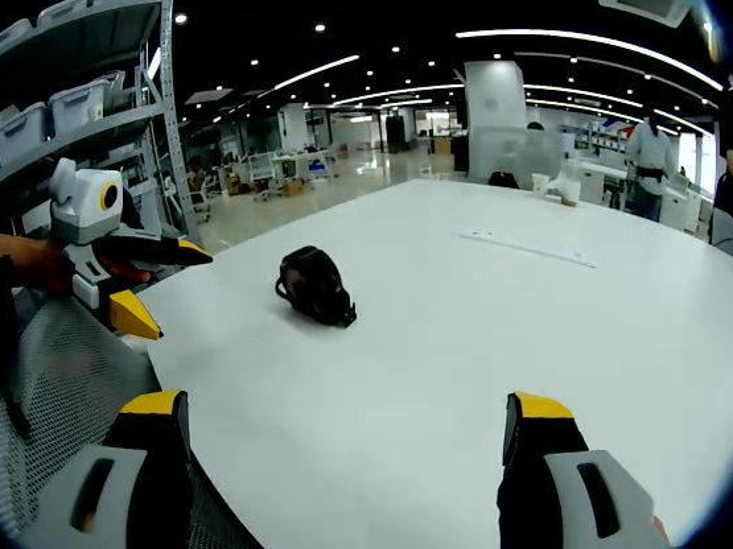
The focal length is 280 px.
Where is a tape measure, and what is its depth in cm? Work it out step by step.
Location: (314, 285)
Endpoints: (284, 256), (350, 322)
Size in pixels = sqrt((350 - 284)^2 + (322 - 256)^2) = 93 px
Actual size ≈ 11.6 cm
Depth = focal length * actual size / size in pixels = 280 * 11.6 / 93 = 34.9 cm
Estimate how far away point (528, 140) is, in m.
0.95
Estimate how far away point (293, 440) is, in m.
0.20
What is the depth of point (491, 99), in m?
4.02
